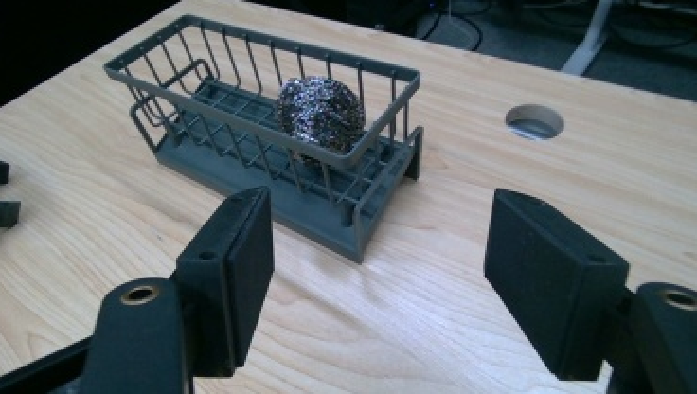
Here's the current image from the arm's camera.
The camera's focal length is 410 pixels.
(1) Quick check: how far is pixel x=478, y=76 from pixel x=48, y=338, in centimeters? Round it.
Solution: 43
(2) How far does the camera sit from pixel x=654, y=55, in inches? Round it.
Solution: 58
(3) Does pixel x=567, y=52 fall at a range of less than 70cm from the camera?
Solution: No
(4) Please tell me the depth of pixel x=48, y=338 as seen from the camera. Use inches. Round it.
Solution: 11
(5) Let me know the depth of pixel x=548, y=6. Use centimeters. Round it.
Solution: 176
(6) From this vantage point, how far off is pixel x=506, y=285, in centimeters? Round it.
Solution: 9
